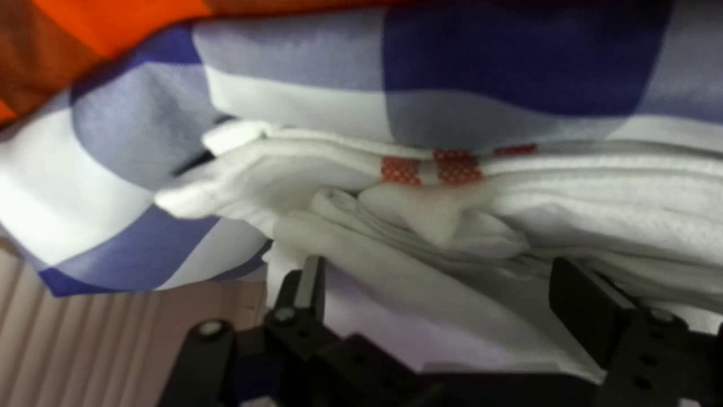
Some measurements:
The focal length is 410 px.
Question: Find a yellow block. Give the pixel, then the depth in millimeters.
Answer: can't see any yellow block

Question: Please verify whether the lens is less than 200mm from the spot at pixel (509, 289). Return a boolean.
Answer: true

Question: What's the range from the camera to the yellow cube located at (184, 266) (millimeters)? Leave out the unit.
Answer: yellow cube not found

